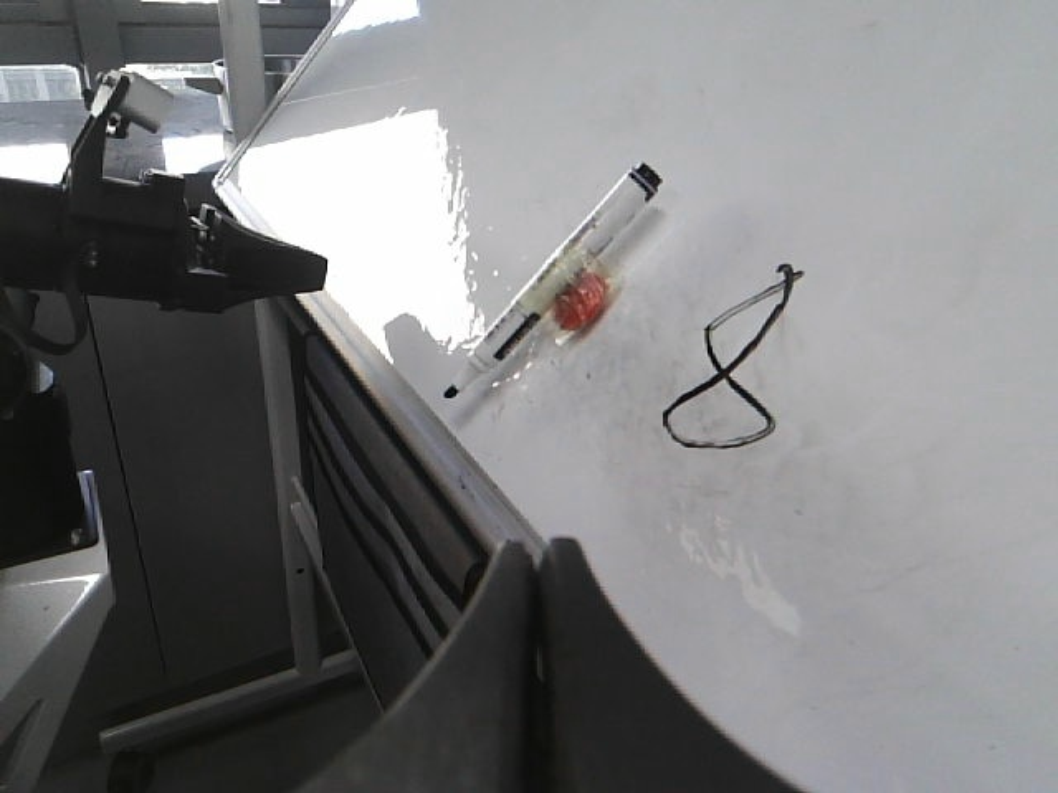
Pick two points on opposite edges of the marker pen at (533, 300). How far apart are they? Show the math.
Real span ≈ 14.3 cm
Endpoints: (445, 397), (653, 171)
Apparent span = √((653 - 445)² + (397 - 171)²) = 307 px
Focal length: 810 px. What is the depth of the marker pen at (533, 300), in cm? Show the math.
Depth = focal length · real span / apparent span = 810 · 14.3 / 307 = 37.7 cm
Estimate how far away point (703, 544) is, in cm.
27.6
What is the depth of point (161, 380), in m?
1.028
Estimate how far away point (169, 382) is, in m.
1.032
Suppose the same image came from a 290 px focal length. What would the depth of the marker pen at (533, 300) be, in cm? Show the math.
Depth = focal length · real span / apparent span = 290 · 14.3 / 307 = 13.5 cm
